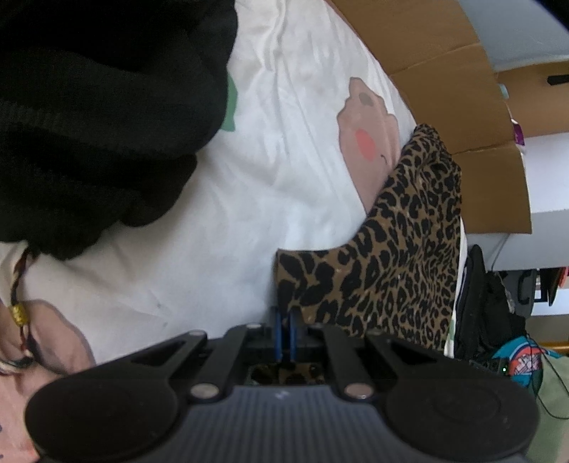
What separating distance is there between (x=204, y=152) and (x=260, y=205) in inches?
2.06

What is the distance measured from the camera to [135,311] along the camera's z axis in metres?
0.118

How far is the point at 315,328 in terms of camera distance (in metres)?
0.106

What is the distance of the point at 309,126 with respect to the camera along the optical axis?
0.692 ft

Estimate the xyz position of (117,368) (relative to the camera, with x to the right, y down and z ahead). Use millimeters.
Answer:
(-50, 36, 61)

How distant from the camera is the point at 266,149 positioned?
0.178 m

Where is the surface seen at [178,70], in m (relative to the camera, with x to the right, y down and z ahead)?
(-0.039, -0.068, 0.076)

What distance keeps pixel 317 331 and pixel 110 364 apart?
3.17 inches

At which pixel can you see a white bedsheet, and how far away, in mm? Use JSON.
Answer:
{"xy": [220, 228], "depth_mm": 154}

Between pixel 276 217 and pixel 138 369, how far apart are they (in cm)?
13.9

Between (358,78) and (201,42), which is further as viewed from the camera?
(358,78)

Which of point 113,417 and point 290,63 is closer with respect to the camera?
point 113,417

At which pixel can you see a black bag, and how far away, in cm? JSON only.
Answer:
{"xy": [487, 306], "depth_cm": 62.2}

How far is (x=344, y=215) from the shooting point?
229mm

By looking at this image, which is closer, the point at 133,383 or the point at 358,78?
the point at 133,383

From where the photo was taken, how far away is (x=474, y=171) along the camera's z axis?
0.442 m

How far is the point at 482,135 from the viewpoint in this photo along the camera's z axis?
37.8 cm

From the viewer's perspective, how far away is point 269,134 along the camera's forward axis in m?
0.180

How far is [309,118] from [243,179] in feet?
0.325
